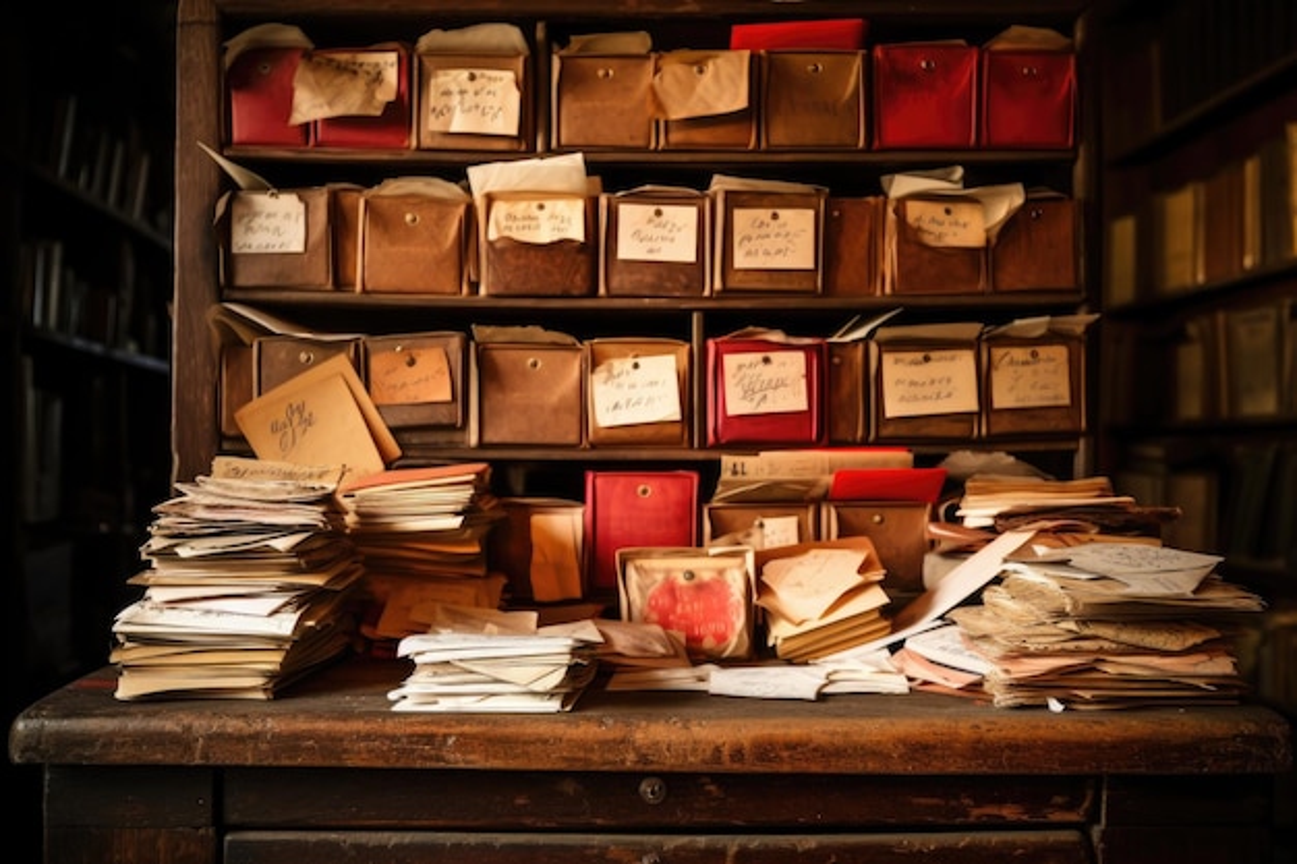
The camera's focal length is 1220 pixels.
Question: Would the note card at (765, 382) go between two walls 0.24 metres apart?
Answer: yes

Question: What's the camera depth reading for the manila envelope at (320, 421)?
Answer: 1.49 metres

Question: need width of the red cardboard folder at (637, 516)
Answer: 0.11 metres

